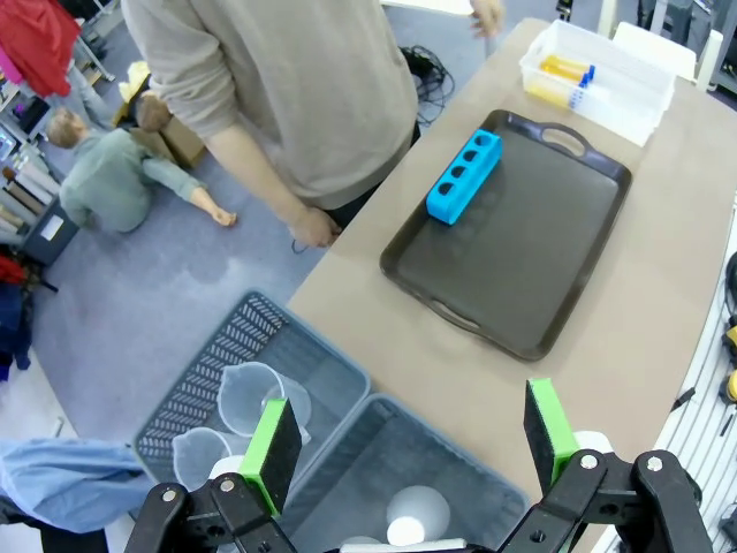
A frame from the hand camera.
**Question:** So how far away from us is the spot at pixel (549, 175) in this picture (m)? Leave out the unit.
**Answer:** 0.662

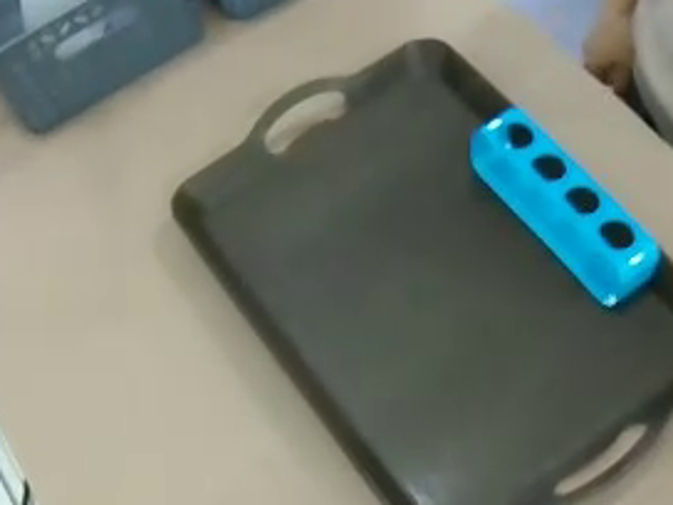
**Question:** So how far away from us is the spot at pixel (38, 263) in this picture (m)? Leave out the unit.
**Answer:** 0.760

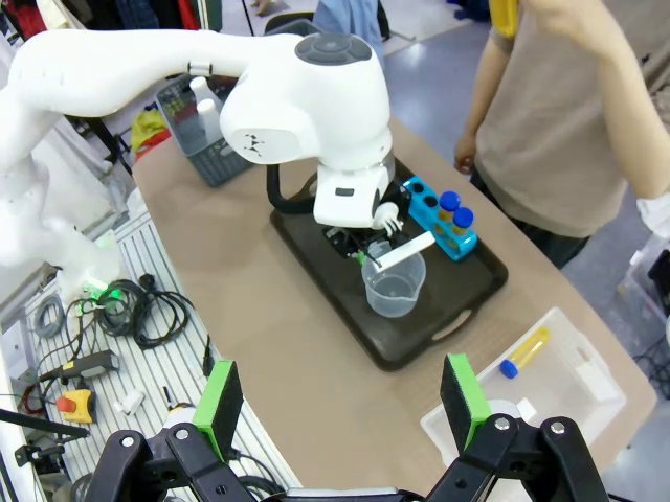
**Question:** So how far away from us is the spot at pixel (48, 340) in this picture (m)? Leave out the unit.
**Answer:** 0.852

